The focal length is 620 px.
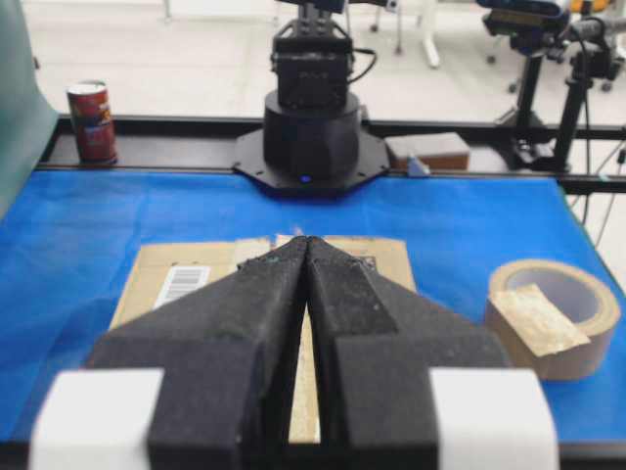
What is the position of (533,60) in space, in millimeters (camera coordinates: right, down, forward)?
(329, -243, 885)

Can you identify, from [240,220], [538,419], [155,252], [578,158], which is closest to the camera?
[538,419]

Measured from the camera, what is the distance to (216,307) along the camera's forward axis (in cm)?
8.6

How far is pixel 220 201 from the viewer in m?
0.75

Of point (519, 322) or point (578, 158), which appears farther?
point (578, 158)

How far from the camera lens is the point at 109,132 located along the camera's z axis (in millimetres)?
844

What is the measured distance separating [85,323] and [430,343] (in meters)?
0.53

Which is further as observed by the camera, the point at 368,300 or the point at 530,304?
the point at 530,304

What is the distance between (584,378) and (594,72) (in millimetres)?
444

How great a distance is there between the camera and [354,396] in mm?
65

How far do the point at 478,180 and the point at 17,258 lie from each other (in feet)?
1.84

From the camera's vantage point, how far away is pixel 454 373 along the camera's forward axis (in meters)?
0.07

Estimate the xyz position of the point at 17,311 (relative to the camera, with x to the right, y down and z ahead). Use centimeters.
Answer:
(-25.9, 7.4, 56.4)

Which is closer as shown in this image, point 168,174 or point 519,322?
point 519,322

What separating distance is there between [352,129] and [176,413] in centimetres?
74.5

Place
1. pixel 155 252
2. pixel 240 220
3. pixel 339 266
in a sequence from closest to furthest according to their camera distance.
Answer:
pixel 339 266
pixel 155 252
pixel 240 220

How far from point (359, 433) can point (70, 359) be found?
19.65 inches

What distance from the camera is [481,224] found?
2.370 feet

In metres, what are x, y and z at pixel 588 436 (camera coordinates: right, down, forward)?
(0.214, 0.154, 0.463)

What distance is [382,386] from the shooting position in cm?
6.6

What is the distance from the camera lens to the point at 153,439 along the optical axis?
0.06 m

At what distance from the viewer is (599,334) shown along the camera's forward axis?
493 millimetres

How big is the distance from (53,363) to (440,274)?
374 mm
